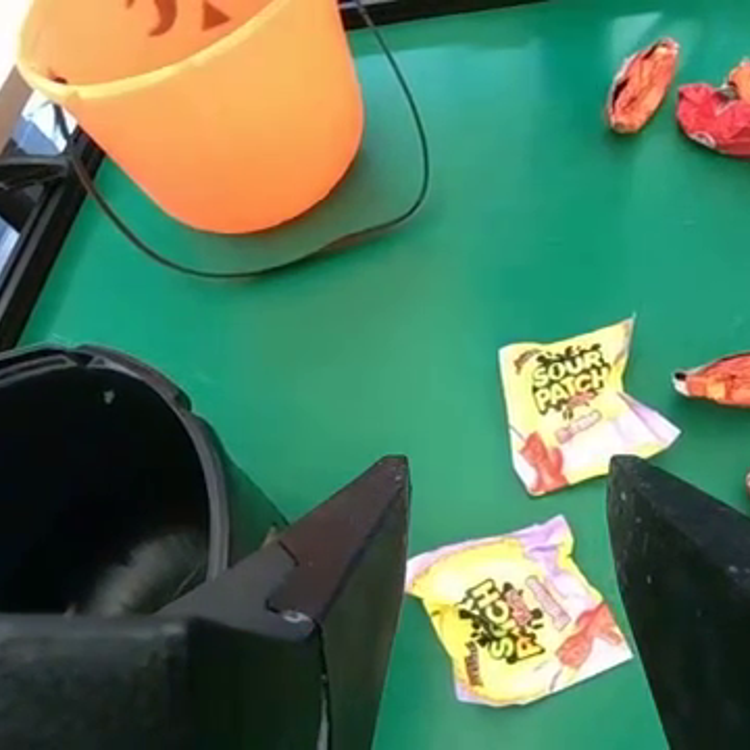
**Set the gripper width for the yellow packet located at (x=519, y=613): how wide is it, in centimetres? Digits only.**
6.3

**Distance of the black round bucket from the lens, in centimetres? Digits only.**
28.6

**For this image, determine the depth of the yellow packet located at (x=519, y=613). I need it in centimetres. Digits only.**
27.0

